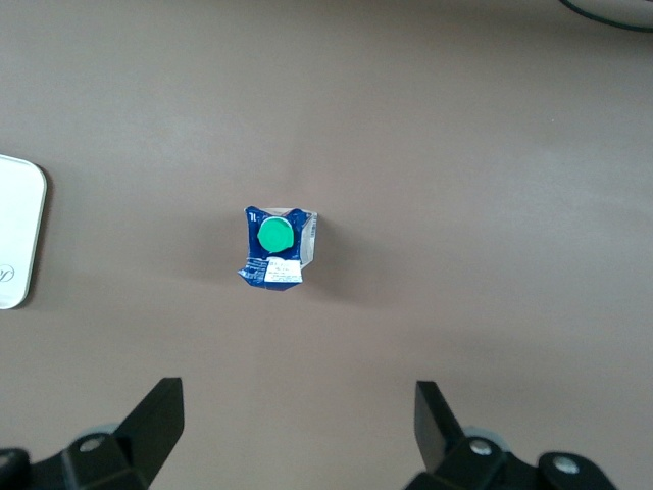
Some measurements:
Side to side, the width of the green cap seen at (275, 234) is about 3.4 centimeters.
